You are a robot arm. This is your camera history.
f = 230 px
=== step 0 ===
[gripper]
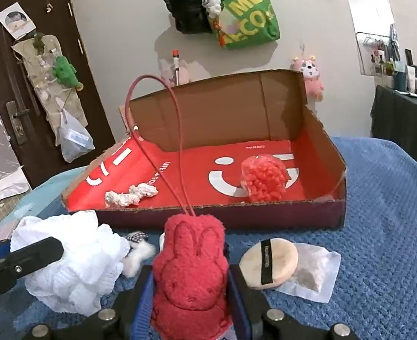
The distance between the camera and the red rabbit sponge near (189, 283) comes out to 9.5 cm.
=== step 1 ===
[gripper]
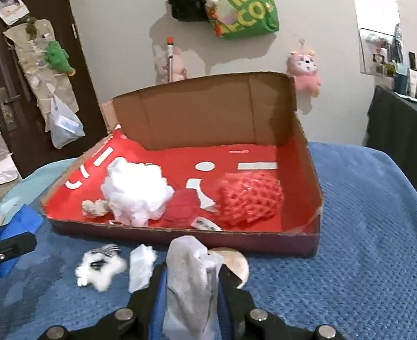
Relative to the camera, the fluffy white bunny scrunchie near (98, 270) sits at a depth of 21.4 cm.
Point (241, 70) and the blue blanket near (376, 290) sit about 125.7 cm from each other.
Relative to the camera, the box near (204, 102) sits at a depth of 41.4 cm.
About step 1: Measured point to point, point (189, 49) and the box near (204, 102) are 100.2 cm apart.
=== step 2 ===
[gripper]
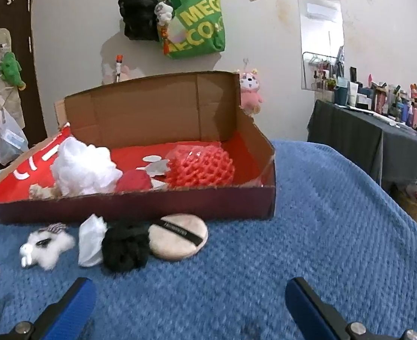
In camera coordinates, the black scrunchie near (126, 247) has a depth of 15.9 cm.
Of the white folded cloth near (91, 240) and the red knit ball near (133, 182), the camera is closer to the white folded cloth.
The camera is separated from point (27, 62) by 110.0 cm.
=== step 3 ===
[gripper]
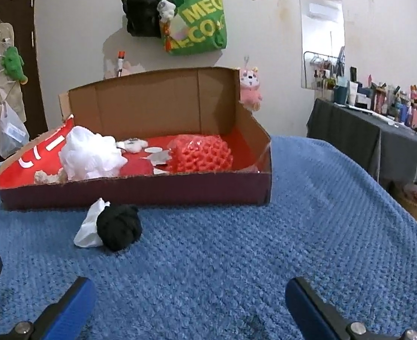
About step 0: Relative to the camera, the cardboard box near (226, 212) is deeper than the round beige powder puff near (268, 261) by 4.3 cm.
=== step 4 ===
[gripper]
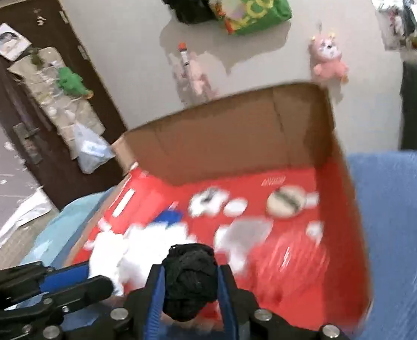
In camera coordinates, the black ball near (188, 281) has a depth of 10.5 cm.
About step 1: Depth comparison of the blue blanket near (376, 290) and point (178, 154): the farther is point (178, 154).
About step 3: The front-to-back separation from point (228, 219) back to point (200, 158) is 4.3 cm.
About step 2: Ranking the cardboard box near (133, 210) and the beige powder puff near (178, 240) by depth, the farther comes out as the cardboard box.
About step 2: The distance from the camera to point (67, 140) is 23.4 cm.
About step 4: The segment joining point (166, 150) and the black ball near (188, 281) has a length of 32.2 cm.
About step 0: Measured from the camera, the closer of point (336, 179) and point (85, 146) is point (336, 179).
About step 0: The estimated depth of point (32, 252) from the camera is 11.1 cm.
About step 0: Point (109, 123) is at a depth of 165.7 cm.
